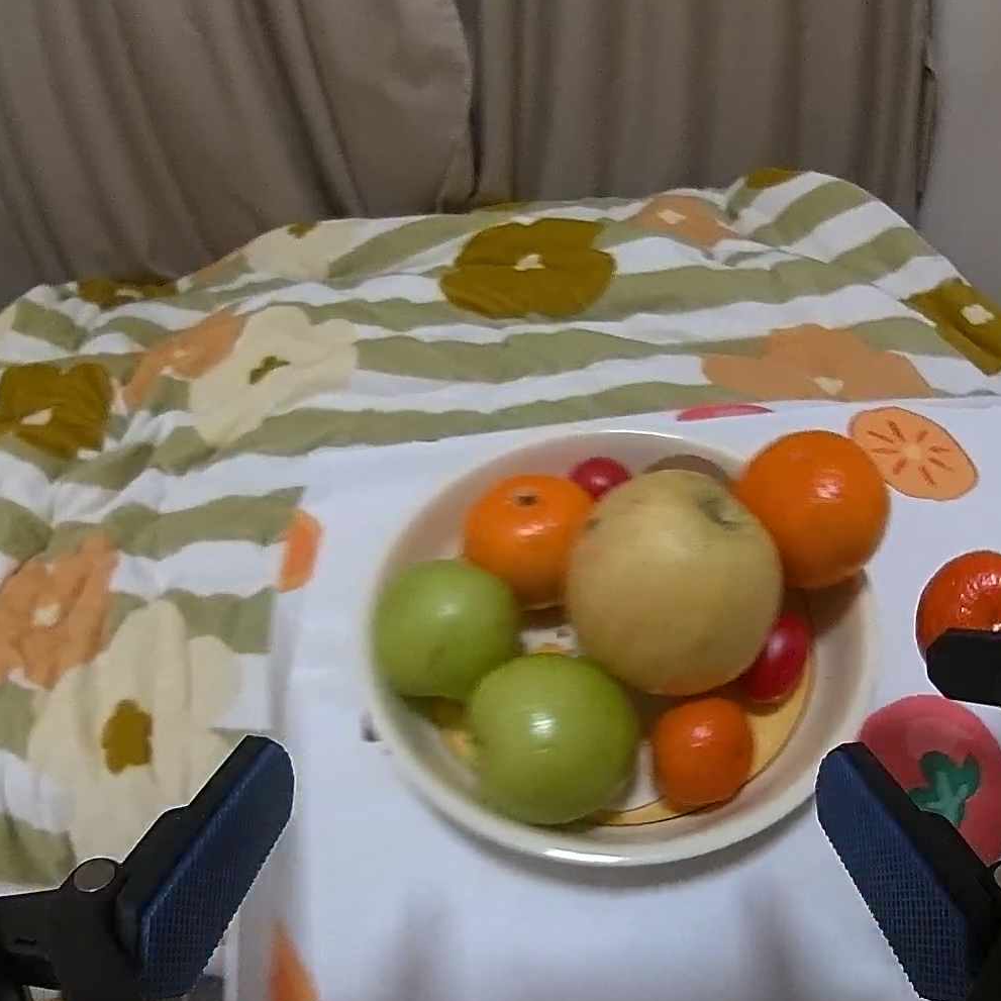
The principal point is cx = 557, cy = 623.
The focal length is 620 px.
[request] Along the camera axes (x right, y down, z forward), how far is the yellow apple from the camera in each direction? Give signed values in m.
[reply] (0.033, 0.005, 0.172)
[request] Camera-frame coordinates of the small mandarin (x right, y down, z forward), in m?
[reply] (0.045, 0.061, 0.183)
